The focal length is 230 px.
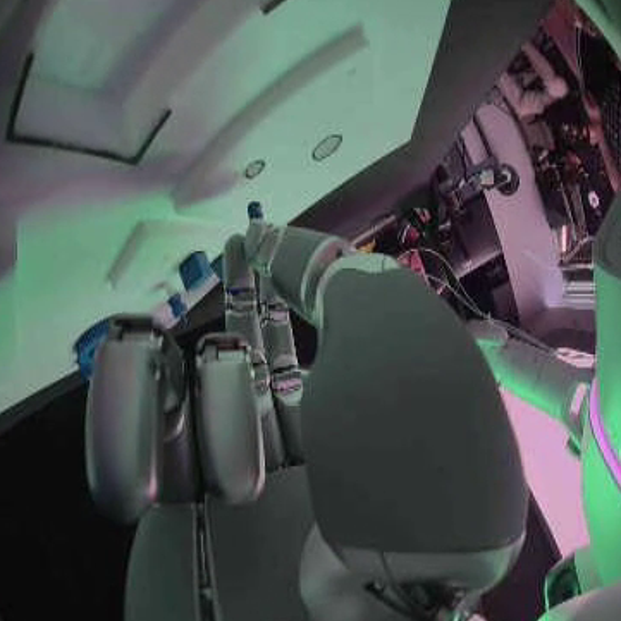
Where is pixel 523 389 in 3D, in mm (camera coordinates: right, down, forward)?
(424, 121, 326)

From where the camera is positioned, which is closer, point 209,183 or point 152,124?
point 152,124

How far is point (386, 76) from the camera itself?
101 millimetres

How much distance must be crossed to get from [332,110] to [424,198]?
518 mm

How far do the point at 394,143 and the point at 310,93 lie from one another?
148 millimetres

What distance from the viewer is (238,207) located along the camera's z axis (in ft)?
0.491

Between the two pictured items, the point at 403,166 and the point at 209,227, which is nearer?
the point at 209,227

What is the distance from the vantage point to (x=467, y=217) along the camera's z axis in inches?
44.42

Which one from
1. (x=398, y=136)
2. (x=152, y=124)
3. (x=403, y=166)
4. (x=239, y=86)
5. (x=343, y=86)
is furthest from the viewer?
(x=403, y=166)

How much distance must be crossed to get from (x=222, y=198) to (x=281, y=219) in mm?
104

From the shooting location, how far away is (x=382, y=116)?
0.461ft

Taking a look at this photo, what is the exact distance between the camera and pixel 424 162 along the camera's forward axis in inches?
12.33

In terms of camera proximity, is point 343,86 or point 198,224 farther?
point 198,224

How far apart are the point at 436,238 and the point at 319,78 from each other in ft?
1.802

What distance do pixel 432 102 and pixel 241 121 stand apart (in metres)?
0.166

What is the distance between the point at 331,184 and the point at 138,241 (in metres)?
0.173

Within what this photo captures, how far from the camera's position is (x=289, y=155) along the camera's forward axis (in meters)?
0.128

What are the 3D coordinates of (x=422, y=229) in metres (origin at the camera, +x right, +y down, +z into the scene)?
(0.297, -0.177, 0.560)

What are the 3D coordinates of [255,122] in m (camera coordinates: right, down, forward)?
(-0.025, -0.067, 0.089)

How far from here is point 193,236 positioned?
14.6cm

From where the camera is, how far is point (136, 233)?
104 millimetres

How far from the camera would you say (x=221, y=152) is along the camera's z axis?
0.308 feet

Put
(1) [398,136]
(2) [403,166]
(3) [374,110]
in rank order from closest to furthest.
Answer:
(3) [374,110] < (1) [398,136] < (2) [403,166]
